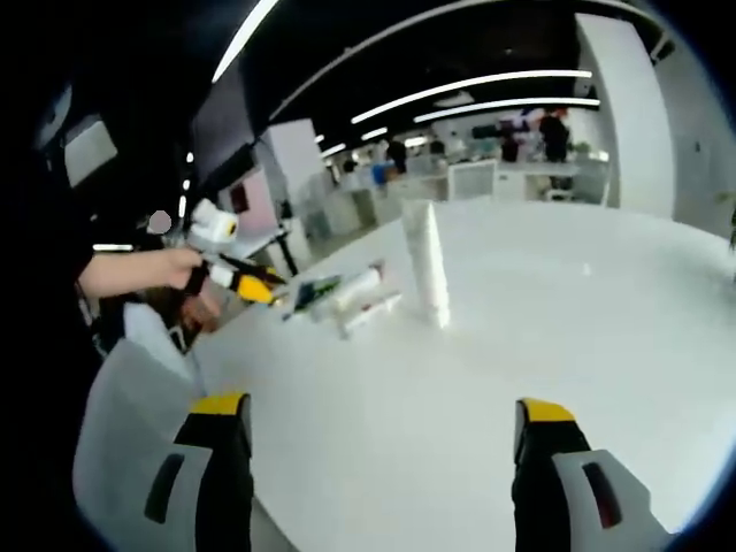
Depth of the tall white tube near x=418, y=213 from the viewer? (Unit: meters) 0.289 m
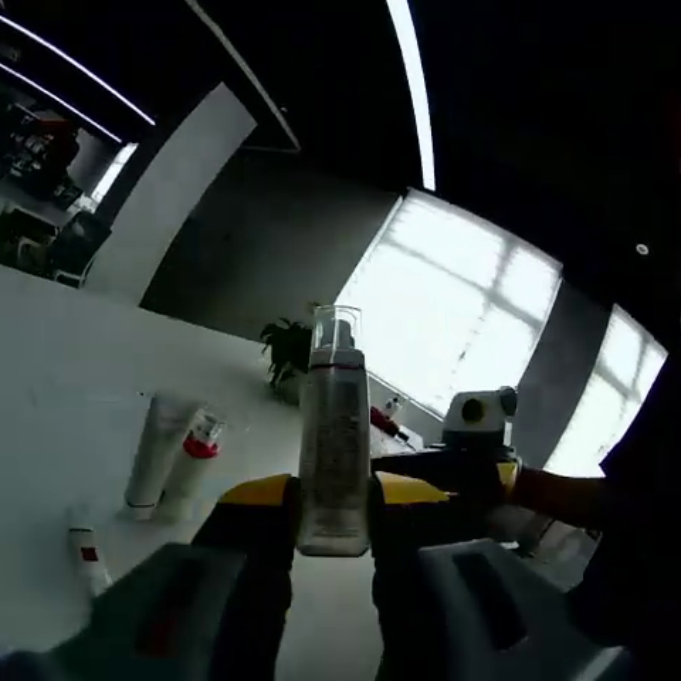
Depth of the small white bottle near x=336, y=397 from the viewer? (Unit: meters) 0.119 m
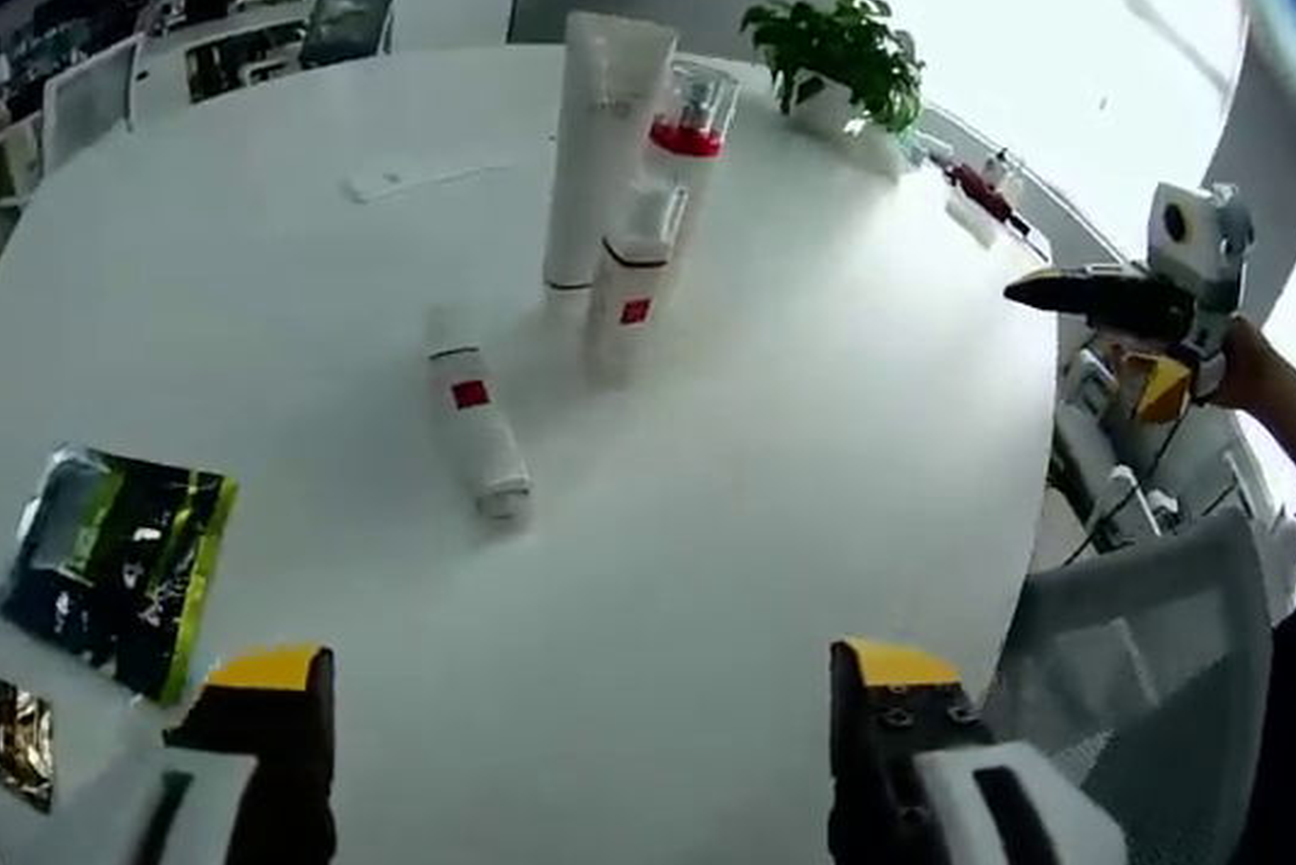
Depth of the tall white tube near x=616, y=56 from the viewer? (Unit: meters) 0.190 m
